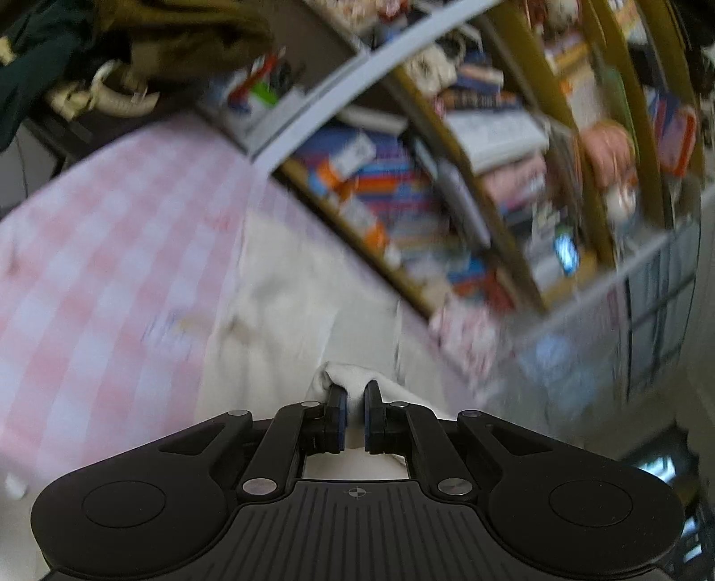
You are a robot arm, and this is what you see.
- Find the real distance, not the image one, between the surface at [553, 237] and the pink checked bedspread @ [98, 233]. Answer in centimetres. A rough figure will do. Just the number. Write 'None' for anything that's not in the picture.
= 93
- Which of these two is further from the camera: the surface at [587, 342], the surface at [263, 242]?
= surface at [587, 342]
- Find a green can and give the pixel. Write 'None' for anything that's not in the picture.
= None
